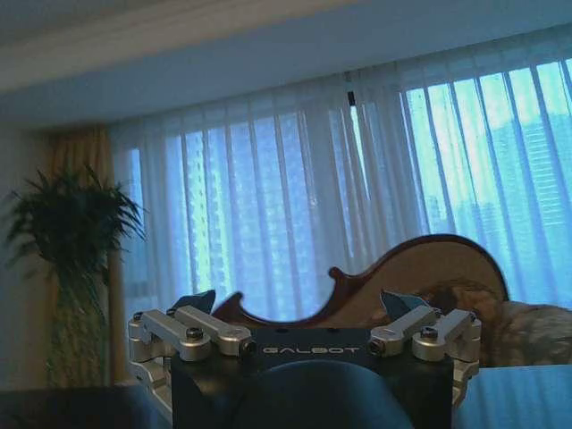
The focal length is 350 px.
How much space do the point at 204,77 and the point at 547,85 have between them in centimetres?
223.1

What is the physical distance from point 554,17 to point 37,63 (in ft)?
9.76

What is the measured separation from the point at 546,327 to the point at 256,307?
5.586ft

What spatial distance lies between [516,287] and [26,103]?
328.3 centimetres

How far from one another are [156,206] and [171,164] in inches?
14.00

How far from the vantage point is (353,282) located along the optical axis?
1.79 metres

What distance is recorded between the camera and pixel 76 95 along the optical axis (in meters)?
2.18

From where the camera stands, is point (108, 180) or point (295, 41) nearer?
point (295, 41)

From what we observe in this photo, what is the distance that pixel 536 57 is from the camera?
2.32 meters

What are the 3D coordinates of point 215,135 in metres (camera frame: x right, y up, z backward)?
(-0.515, 0.623, -2.694)

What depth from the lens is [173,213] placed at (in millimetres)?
2688

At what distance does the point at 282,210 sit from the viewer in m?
2.52

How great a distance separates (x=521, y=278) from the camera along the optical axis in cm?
215.8

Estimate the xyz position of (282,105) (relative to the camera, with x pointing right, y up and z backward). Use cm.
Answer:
(0.2, 83.5, -262.3)

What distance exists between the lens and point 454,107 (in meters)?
2.40

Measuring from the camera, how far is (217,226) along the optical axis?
8.523 feet

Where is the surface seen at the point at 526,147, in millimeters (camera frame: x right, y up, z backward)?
(1590, 444, -2256)

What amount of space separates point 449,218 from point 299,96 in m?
1.37

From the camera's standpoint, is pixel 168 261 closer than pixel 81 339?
No

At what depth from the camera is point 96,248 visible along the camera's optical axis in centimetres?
203.7
